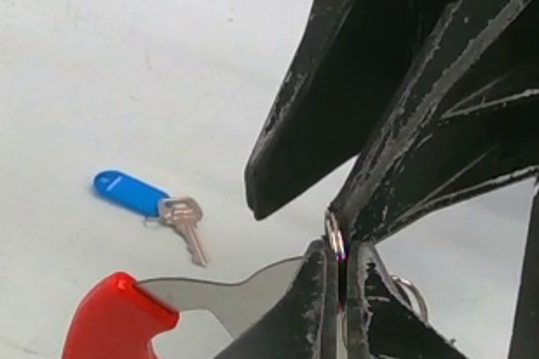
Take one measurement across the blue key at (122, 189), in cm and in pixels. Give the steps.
Real size: about 4.2 cm
Edges: (94, 177), (158, 205)
Size in pixels = sqrt((158 - 94)^2 + (205 - 177)^2) = 70 px
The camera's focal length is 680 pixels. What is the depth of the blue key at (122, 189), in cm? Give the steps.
Depth = focal length * real size / size in pixels = 680 * 4.2 / 70 = 40.8 cm
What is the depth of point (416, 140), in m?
0.148
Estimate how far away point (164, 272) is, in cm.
36.7
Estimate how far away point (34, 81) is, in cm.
46.4
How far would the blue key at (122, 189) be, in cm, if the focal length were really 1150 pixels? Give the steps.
Depth = focal length * real size / size in pixels = 1150 * 4.2 / 70 = 69.0 cm
